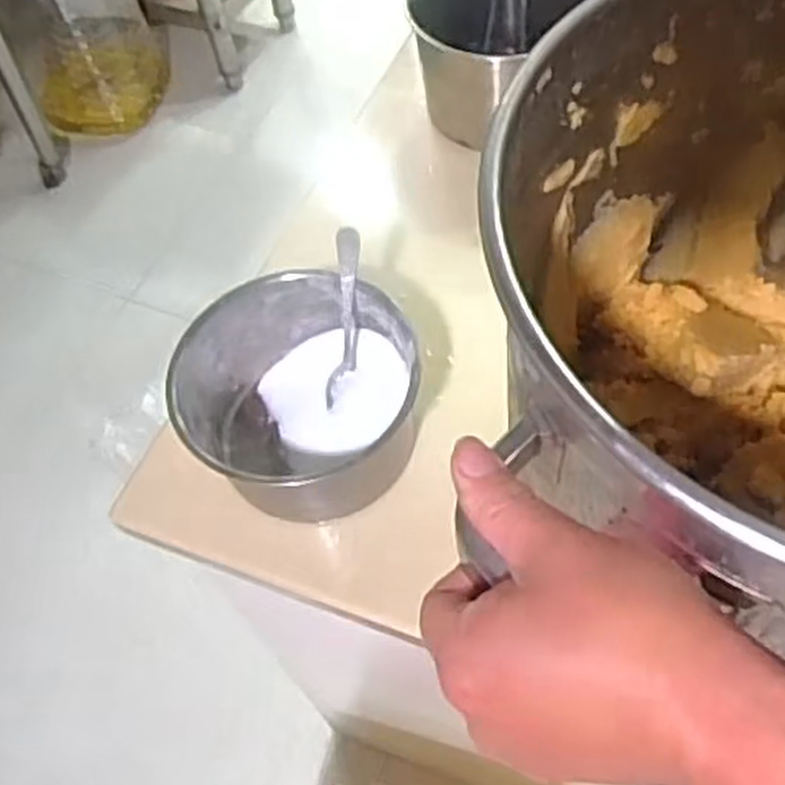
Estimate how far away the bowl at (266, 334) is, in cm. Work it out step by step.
Edge pixels: (165, 395), (418, 395)
Real span: about 16.7 cm
Apparent span = 418 - 165 = 253 px
Focal length: about 890 px
Distance from the camera = focal length * real span / apparent span = 890 * 16.7 / 253 = 58.7 cm
